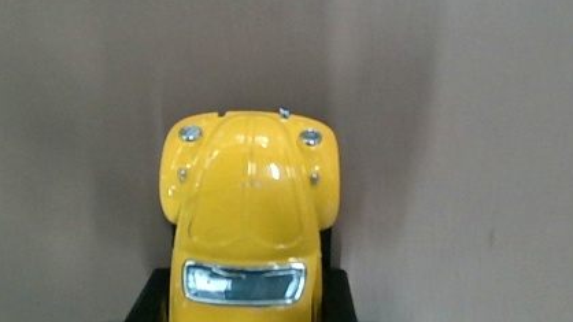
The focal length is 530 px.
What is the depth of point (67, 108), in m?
0.148
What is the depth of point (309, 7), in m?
0.142
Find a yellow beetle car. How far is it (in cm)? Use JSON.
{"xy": [248, 178], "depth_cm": 12.8}
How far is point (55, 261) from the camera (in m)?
0.155
